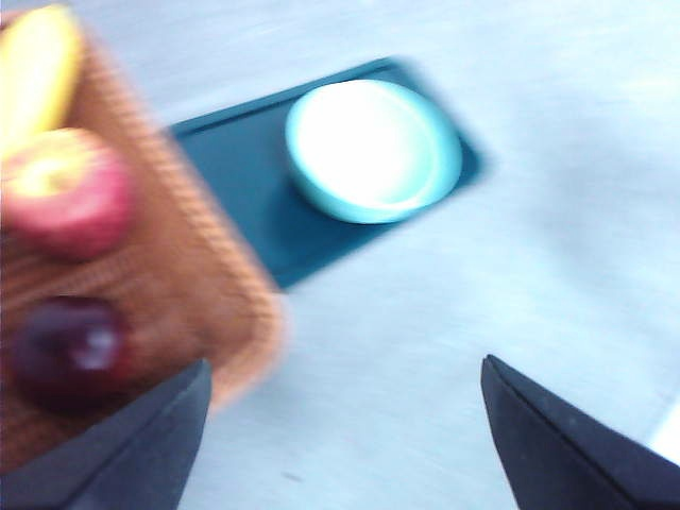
With axes x right, y down, z forward, give the vector in inches that goes from the camera to the yellow banana. (-7.4, -5.1, 11.6)
What are the components, in inches, of the vector that starts at the fingertips and ends at the red apple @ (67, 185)? Use camera axes x right, y down, z forward. (-6.0, -2.7, 5.5)
